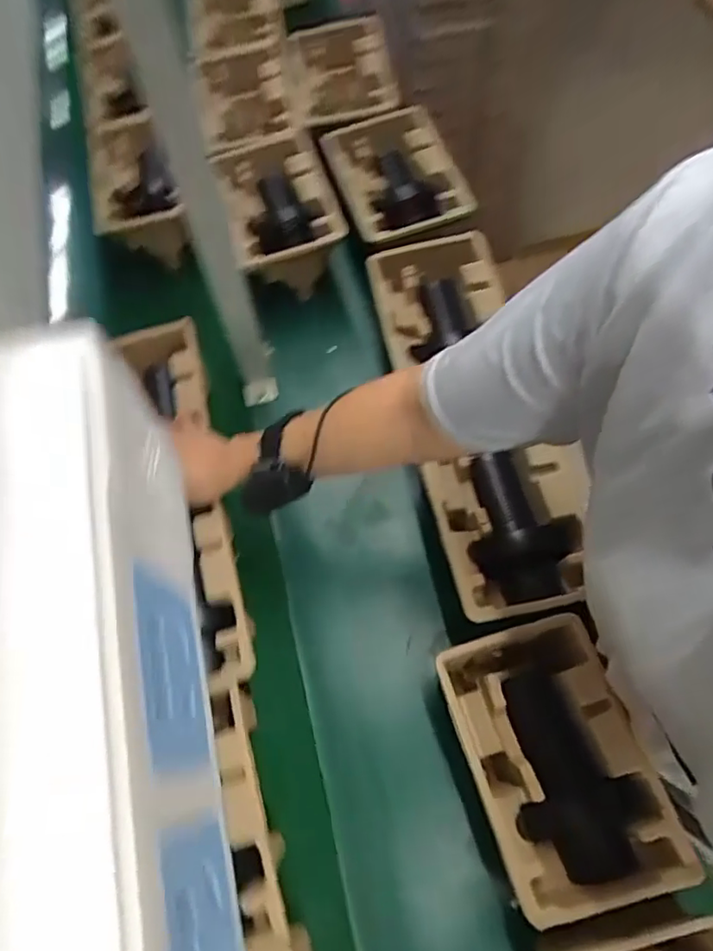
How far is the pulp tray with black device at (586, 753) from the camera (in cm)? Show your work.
Opposite edges: (516, 626), (618, 909)
Physical span ~ 27.7 cm
Span in pixels = sqrt((618 - 516)**2 + (909 - 626)**2) = 301 px
Focal length ~ 570 px
Distance = focal length * physical span / span in pixels = 570 * 27.7 / 301 = 52.5 cm
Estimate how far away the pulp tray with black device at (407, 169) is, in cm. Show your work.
Opposite edges: (369, 118), (425, 239)
Physical span ~ 18.4 cm
Span in pixels = sqrt((425 - 369)**2 + (239 - 118)**2) = 133 px
Distance = focal length * physical span / span in pixels = 570 * 18.4 / 133 = 78.9 cm
